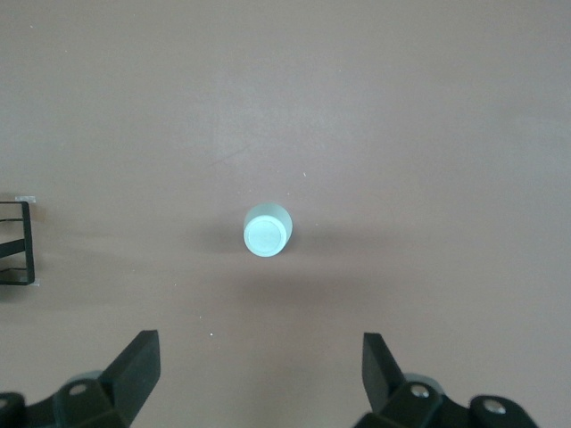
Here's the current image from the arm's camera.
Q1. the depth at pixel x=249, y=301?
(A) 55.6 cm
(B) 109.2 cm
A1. A

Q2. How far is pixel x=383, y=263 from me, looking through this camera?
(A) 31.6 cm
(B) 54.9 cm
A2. B

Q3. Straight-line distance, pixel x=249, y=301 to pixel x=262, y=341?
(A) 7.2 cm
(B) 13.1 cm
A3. A

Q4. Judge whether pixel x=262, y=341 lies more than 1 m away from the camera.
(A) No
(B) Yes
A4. A

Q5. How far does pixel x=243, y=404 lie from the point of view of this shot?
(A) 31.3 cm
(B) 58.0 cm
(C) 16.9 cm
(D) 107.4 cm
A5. B

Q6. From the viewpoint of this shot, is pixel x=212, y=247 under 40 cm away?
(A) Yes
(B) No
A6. B

